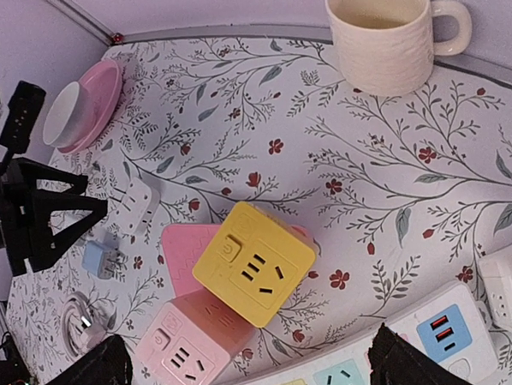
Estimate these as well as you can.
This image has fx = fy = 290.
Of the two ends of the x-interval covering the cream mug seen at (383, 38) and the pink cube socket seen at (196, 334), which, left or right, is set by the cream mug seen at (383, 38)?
Right.

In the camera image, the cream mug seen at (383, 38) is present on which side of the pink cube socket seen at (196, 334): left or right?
Right.

